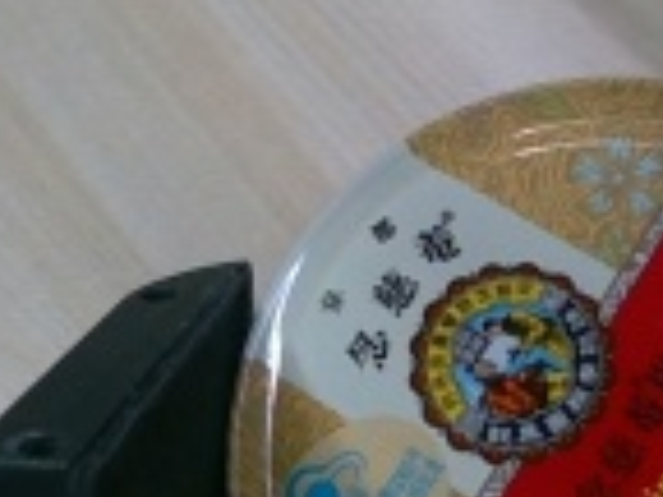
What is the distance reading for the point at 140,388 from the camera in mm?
76

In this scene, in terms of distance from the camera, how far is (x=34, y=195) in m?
0.164

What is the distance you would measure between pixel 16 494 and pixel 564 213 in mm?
46

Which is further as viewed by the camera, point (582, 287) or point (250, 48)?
point (250, 48)

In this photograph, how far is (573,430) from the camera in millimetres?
78

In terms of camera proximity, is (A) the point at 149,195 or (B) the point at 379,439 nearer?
(B) the point at 379,439

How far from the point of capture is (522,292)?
0.268 feet

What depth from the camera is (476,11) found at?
164mm

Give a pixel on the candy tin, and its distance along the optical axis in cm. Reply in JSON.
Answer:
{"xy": [633, 457], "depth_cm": 7.7}

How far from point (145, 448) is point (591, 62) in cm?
10.9

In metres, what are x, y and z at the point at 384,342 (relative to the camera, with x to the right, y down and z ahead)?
(0.005, 0.008, 0.083)

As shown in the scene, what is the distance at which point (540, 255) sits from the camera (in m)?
0.082

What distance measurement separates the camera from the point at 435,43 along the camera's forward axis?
0.163 m

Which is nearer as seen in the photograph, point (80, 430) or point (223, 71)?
point (80, 430)

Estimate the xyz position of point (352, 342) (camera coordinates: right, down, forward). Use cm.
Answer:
(0.2, 0.8, 8.4)

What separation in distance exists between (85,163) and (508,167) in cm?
9.7

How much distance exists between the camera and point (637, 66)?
15.5 cm

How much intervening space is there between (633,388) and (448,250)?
0.019 m
